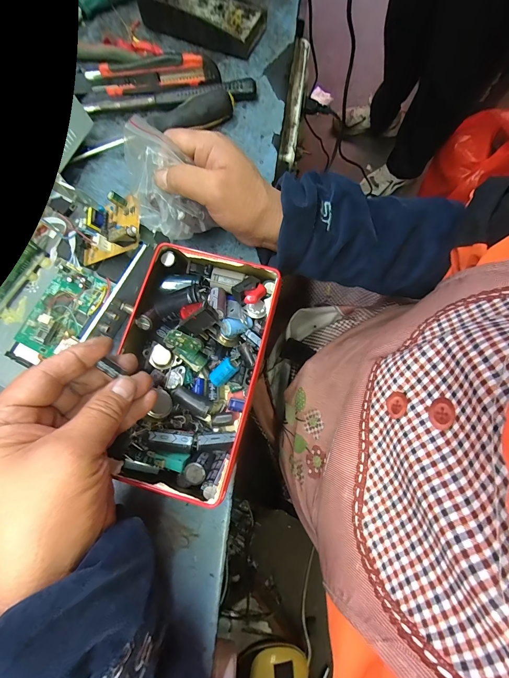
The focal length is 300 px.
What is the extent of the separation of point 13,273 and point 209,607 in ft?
1.245

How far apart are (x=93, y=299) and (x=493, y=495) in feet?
1.143

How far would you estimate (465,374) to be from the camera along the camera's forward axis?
154 mm

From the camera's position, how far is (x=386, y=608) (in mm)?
165

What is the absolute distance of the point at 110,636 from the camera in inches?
5.99

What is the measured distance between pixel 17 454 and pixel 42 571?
5.8cm

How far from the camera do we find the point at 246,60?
1.358 ft

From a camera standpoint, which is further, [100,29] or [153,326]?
[100,29]

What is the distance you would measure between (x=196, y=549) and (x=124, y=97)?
0.519 m

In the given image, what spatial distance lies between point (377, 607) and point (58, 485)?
0.185 m

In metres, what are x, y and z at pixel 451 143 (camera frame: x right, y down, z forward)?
(0.670, -0.666, 1.038)

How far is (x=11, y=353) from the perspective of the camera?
31.3 cm

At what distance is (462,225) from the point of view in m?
0.306

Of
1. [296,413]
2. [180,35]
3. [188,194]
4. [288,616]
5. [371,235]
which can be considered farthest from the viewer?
[288,616]

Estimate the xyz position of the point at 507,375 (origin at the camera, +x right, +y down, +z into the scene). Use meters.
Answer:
(0.110, 0.016, 0.133)

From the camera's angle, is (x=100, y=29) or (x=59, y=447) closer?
(x=59, y=447)

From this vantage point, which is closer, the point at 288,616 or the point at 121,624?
the point at 121,624

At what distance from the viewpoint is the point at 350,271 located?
338mm

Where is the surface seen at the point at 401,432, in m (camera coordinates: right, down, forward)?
(0.088, 0.056, 0.182)

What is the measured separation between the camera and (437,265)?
1.081 feet

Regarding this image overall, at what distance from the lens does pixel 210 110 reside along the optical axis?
36.5 centimetres

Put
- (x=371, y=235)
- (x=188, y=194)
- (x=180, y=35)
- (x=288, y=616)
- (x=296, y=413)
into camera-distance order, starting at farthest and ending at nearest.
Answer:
(x=288, y=616), (x=180, y=35), (x=296, y=413), (x=371, y=235), (x=188, y=194)

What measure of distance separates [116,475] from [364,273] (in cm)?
30.5
